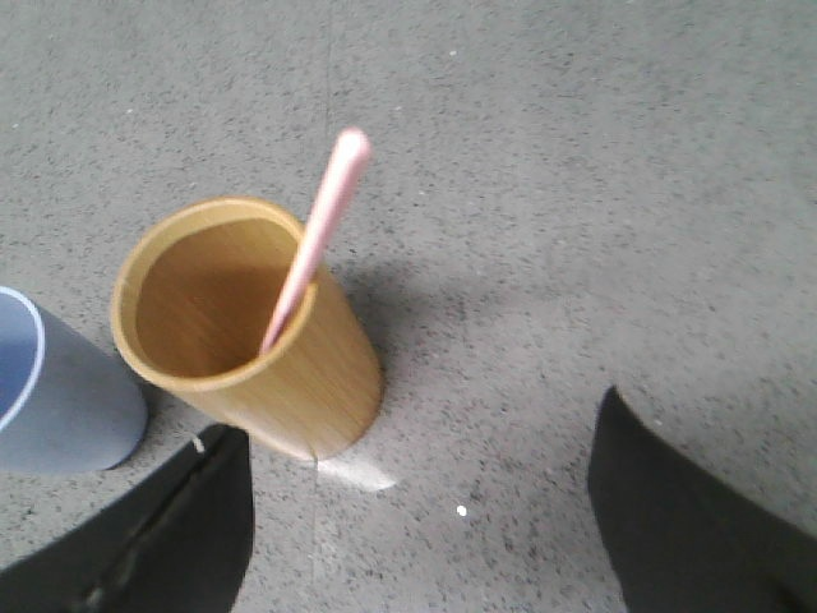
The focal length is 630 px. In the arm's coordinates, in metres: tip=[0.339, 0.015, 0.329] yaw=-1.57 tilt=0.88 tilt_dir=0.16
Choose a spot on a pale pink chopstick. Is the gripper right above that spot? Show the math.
Pale pink chopstick: pixel (352, 147)
Where the gripper would land: (509, 571)
Offset right in the picture ≈ -0.016 m
Offset up in the picture ≈ 0.083 m
Picture right, in the arm's axes = (cos(yaw), sin(yaw)) = (cos(-1.57), sin(-1.57)) = (0.001, -1.000)
Picture up, in the arm's axes = (-sin(yaw), cos(yaw)) = (1.000, 0.001)
Move = offset right × picture right + offset up × picture up = -0.016 × (0.001, -1.000) + 0.083 × (1.000, 0.001) = (0.083, 0.016) m
Target = tip + move = (0.339, 0.015) + (0.083, 0.016) = (0.422, 0.031) m
Distance to move = √(0.083² + 0.016²) = 0.085 m
Lined up (within 0.02 m)? 0.085 ≥ 0.02, so no
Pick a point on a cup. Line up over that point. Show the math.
Cup: pixel (199, 281)
Where the gripper would land: (509, 571)
Offset right in the picture ≈ -0.120 m
Offset up in the picture ≈ 0.115 m
Picture right, in the arm's axes = (cos(yaw), sin(yaw)) = (cos(-1.57), sin(-1.57)) = (0.001, -1.000)
Picture up, in the arm's axes = (-sin(yaw), cos(yaw)) = (1.000, 0.001)
Move = offset right × picture right + offset up × picture up = -0.120 × (0.001, -1.000) + 0.115 × (1.000, 0.001) = (0.115, 0.120) m
Target = tip + move = (0.339, 0.015) + (0.115, 0.120) = (0.454, 0.135) m
Distance to move = √(0.115² + 0.120²) = 0.166 m
Lined up before the move (within 0.02 m)? 0.166 ≥ 0.02, so no
